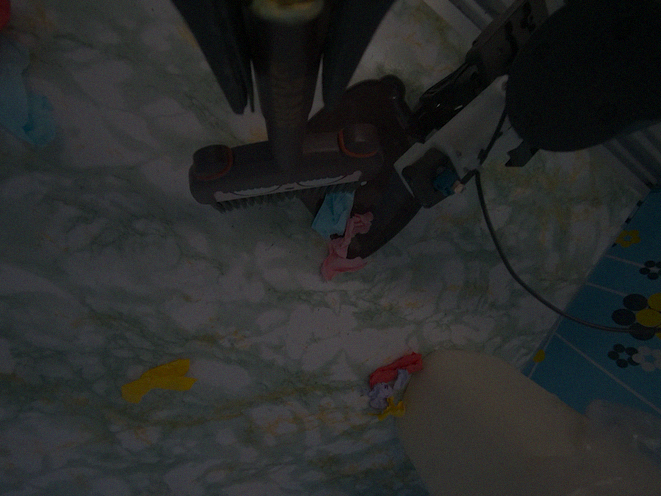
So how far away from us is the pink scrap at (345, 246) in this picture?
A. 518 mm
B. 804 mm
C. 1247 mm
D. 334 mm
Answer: D.
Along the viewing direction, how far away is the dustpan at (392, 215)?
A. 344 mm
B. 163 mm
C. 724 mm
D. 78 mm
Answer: A.
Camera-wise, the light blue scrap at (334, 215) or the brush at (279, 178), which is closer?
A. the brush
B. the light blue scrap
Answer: A.
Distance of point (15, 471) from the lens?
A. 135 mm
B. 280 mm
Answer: B.
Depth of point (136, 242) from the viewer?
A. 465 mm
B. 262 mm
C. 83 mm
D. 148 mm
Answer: B.
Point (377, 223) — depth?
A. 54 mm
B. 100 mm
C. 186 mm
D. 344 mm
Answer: D.
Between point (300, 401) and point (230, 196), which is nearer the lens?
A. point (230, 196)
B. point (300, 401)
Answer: A.
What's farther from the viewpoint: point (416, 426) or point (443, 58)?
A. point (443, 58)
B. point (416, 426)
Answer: B.
